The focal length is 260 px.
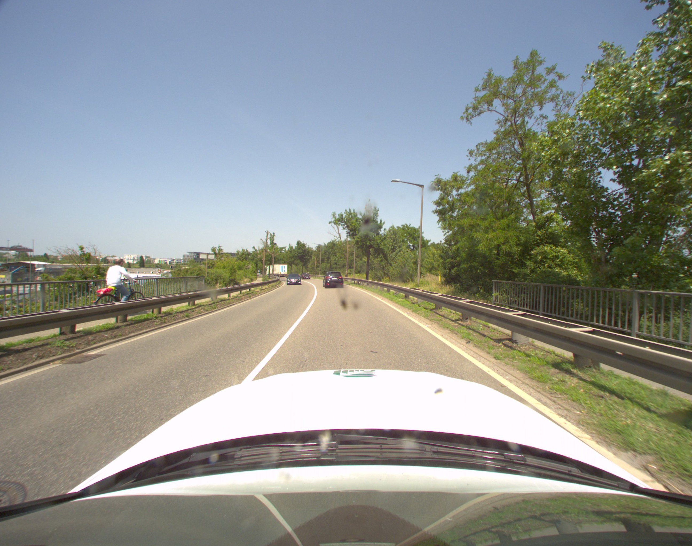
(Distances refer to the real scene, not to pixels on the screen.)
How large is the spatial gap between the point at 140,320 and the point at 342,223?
20.6 meters

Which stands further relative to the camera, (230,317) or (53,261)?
(53,261)

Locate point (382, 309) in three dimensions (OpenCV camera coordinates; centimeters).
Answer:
(124, 148, 1016)

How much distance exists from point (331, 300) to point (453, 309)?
309 inches

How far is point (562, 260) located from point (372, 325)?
781 centimetres

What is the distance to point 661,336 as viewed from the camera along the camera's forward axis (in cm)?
484

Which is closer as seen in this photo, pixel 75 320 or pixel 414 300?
pixel 75 320

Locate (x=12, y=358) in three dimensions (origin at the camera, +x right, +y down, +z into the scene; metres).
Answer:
(-5.55, 1.41, 4.25)

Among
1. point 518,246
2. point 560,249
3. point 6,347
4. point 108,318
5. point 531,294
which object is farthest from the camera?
point 518,246

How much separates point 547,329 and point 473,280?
1072cm

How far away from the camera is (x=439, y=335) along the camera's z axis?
600 centimetres

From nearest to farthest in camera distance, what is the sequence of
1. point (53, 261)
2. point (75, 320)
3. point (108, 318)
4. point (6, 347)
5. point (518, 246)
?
point (6, 347), point (75, 320), point (108, 318), point (518, 246), point (53, 261)

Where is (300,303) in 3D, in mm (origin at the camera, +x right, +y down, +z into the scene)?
(-2397, 1530, 12367)

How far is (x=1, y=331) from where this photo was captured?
4275mm

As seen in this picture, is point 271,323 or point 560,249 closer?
point 271,323

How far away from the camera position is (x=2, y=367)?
13.2 feet

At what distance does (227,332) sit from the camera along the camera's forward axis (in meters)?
6.71

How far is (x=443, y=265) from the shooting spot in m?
17.2

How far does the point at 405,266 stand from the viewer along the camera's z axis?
31796mm

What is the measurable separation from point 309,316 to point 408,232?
46.0 meters

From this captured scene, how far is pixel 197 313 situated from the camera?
367 inches

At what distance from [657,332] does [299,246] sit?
7026 centimetres

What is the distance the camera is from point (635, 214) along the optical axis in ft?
18.7
